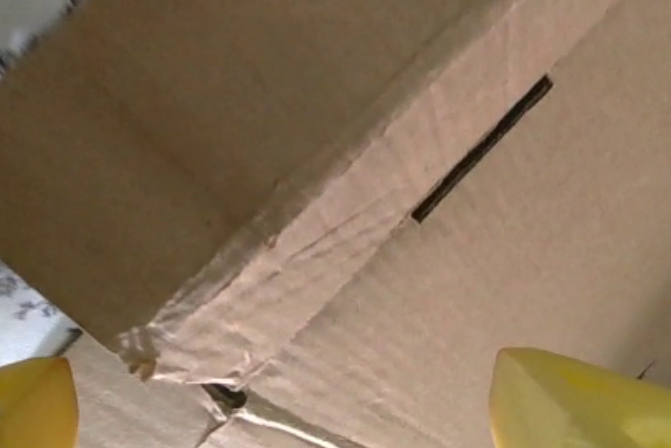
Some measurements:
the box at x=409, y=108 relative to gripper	Right by 1.8cm, up by 3.6cm and forward by 1.8cm
